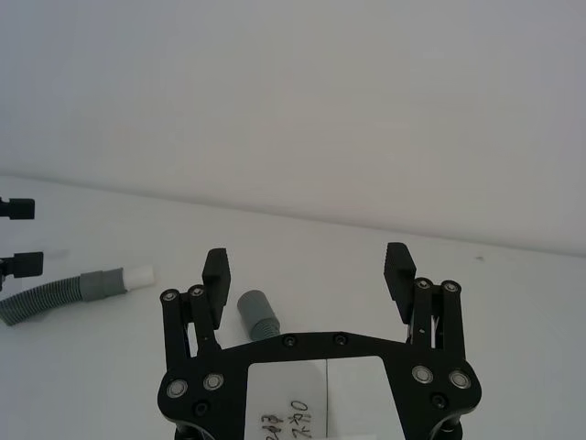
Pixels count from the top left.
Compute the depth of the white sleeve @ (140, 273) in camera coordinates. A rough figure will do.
around 35cm
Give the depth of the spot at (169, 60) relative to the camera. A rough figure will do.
around 40cm
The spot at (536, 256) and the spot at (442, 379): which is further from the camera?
the spot at (536, 256)
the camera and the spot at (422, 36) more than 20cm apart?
yep
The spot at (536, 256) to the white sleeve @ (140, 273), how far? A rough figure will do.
around 45cm
